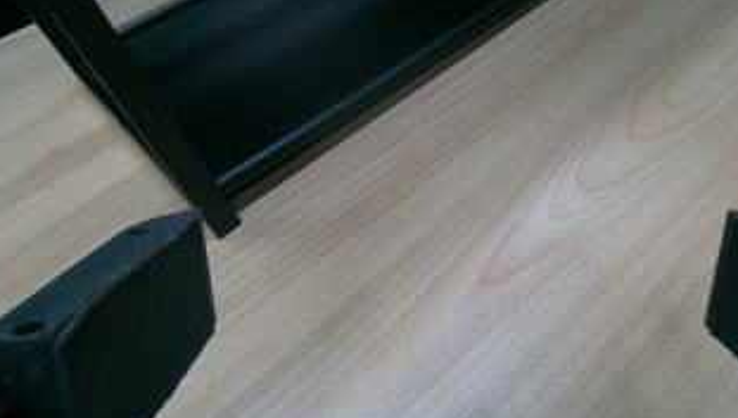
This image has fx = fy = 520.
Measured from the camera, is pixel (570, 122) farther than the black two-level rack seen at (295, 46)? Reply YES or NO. NO.
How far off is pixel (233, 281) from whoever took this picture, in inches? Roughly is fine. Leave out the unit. 6
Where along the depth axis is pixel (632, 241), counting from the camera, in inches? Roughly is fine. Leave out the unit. 5
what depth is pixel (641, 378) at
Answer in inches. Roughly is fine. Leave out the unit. 4
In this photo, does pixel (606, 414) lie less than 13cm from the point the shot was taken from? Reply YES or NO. YES.
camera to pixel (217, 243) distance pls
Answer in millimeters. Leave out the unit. 168
